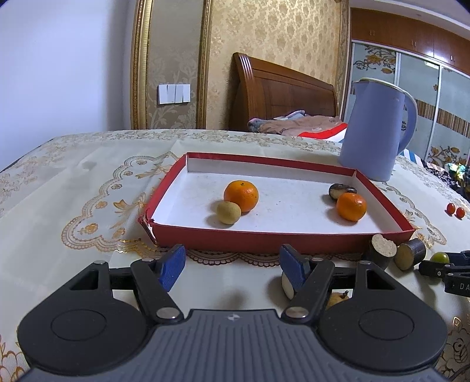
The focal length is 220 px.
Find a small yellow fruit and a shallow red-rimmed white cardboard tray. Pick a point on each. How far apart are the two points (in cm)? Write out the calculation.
Small yellow fruit: pixel (229, 212), depth: about 24.3 cm
Shallow red-rimmed white cardboard tray: pixel (294, 211), depth: about 28.7 cm
Gap in the image plane: about 8.7 cm
Depth gap = 28.7 - 24.3 = 4.4 cm
Distance = sqrt(gap in the image plane^2 + depth gap^2) = sqrt(8.7^2 + 4.4^2) = 9.7 cm
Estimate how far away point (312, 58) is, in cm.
178.0
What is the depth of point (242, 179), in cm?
35.7
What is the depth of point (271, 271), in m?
0.197
